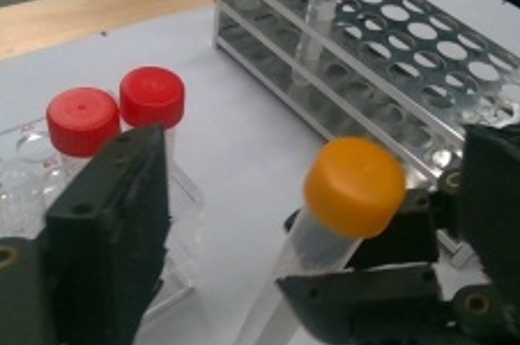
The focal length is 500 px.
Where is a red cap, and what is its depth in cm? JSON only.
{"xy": [81, 111], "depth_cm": 14.7}
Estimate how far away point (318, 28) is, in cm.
30.4
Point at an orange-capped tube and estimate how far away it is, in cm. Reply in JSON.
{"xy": [355, 180], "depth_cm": 10.4}
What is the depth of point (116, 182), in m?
0.08
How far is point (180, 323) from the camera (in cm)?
23.9
